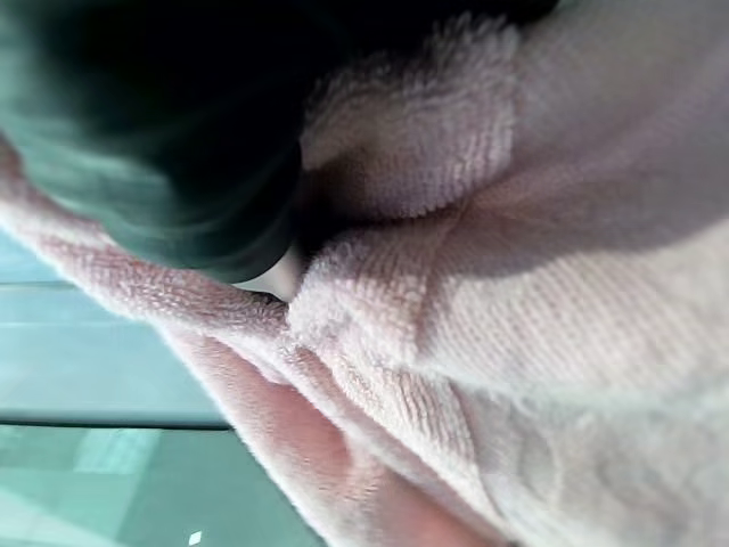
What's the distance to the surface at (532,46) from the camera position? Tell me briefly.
Measured from the camera, the surface at (532,46) is 0.068 metres away.
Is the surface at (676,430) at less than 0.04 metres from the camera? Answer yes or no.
no
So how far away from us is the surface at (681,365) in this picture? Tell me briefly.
The surface at (681,365) appears at a camera distance of 0.066 metres.
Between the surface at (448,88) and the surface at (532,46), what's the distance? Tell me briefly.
The surface at (532,46) lies at a distance from the surface at (448,88) of about 0.016 metres.
